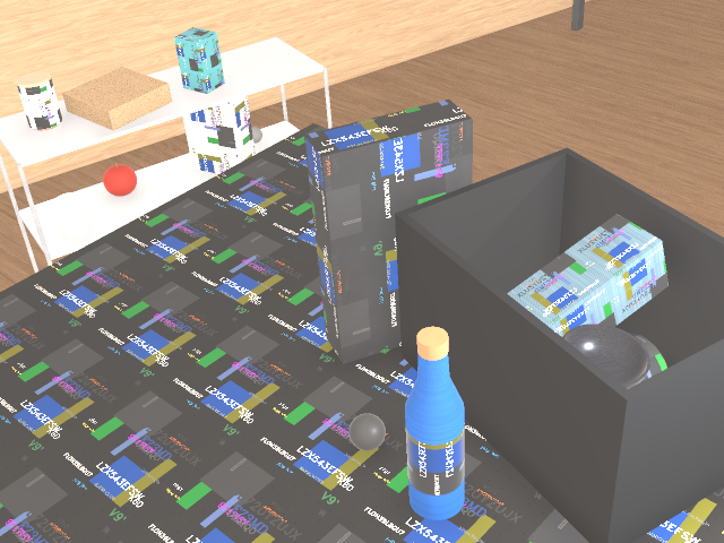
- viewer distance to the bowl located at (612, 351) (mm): 1009
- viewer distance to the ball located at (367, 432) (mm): 1080
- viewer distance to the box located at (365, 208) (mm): 1112
